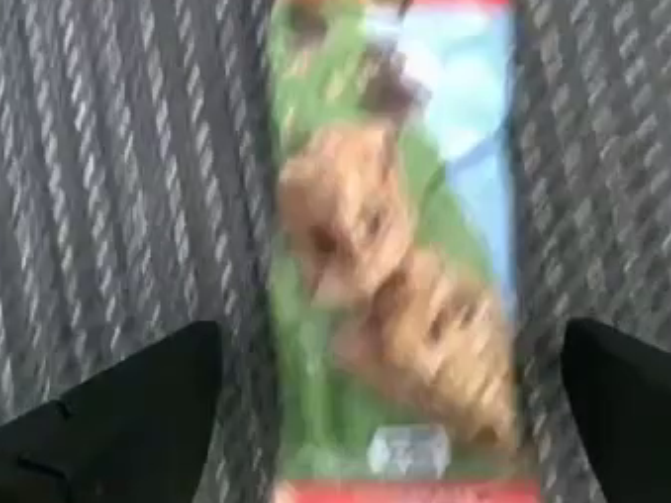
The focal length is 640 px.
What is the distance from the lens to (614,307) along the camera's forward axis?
11.4 centimetres

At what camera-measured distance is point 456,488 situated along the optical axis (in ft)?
0.309

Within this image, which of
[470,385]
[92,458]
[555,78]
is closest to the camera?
[92,458]

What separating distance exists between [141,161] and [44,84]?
0.024 meters

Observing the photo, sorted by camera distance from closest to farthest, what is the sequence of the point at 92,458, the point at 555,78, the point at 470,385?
the point at 92,458 < the point at 470,385 < the point at 555,78

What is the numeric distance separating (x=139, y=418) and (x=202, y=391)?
0.023 metres

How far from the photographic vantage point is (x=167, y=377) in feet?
0.274

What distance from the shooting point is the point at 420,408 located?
9.4 cm

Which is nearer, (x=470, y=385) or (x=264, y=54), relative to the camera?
(x=470, y=385)

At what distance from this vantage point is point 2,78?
4.72 inches

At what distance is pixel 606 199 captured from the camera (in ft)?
0.375

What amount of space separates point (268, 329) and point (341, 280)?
0.024 meters

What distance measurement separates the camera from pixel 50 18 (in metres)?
0.120

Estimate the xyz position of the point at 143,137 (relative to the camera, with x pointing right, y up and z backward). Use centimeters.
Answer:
(-3.5, 2.1, -11.8)

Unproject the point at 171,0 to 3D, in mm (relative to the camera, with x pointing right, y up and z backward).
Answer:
(-31, 47, -119)

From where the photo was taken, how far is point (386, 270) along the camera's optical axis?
97mm

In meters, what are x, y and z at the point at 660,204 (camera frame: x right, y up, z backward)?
(0.058, 0.008, -0.114)

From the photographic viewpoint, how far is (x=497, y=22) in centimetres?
10.1

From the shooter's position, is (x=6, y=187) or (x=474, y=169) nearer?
(x=474, y=169)

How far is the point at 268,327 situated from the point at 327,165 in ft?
0.110

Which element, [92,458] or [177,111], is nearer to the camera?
[92,458]
